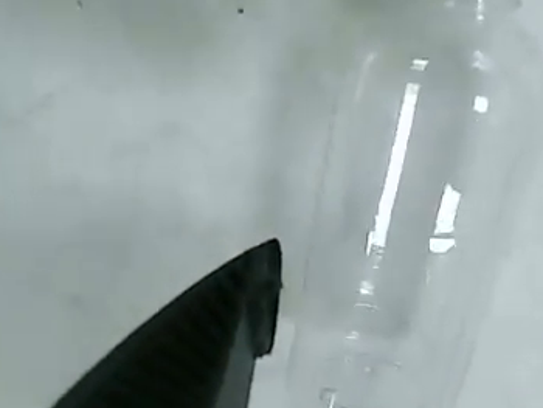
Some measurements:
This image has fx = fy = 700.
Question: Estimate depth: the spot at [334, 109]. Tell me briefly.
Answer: About 0.161 meters.

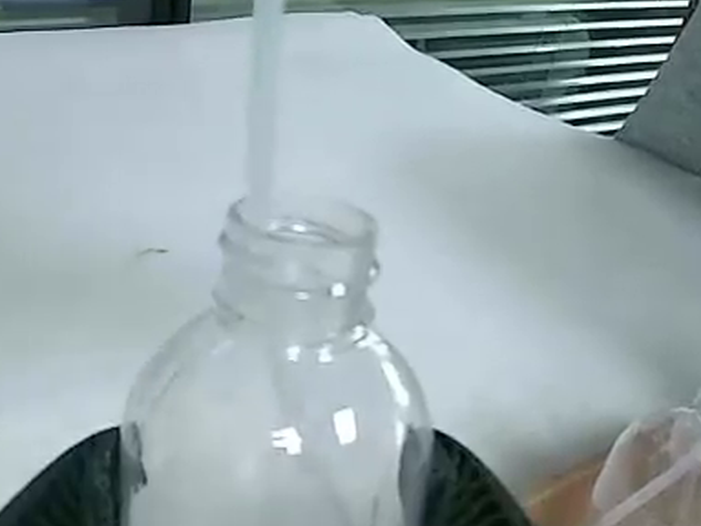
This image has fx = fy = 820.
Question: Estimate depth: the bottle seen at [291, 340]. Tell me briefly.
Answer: About 0.126 meters.

